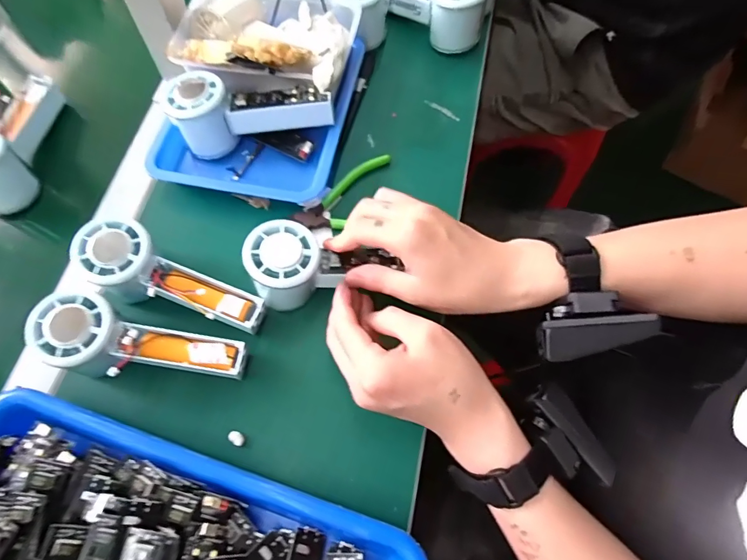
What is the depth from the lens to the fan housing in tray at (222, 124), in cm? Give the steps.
Edges: (183, 140), (328, 94)
Actual size across the view ≈ 14.4 cm
Size in pixels = sqrt((328 - 183)^2 + (140 - 94)^2) = 152 px
Focal length ≈ 430 px
Distance = focal length * actual size / size in pixels = 430 * 14.4 / 152 = 40.7 cm
